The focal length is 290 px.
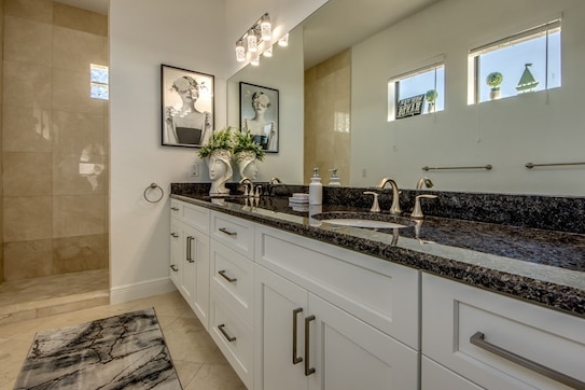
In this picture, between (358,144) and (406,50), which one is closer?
(406,50)

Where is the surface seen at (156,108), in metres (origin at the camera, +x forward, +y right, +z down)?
(2.42, -1.13, -0.73)

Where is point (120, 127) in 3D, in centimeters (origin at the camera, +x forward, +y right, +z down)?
(229, -135, -53)

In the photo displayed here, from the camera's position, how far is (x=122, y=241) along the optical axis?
92.6 inches

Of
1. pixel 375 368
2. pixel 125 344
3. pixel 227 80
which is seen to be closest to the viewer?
pixel 375 368

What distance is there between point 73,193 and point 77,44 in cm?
152

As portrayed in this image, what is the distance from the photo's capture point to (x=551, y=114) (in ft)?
2.71

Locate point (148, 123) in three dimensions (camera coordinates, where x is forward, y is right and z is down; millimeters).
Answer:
(2390, -1183, -594)

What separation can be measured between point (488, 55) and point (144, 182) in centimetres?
241

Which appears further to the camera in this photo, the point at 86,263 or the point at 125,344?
the point at 86,263

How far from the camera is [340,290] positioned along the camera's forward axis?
725 mm

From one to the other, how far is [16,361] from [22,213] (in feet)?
5.80

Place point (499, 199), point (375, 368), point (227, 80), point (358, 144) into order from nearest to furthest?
1. point (375, 368)
2. point (499, 199)
3. point (358, 144)
4. point (227, 80)

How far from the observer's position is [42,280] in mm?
2781

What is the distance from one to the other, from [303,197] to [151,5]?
2.22m

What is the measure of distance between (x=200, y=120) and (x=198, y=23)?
35.3 inches

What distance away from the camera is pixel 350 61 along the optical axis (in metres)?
1.50

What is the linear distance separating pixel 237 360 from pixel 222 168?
58.4 inches

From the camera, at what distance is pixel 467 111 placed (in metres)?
1.04

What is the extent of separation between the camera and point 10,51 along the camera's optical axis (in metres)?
2.69

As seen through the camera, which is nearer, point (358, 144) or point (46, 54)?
point (358, 144)

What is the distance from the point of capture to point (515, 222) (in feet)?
2.74

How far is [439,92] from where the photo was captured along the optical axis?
113cm
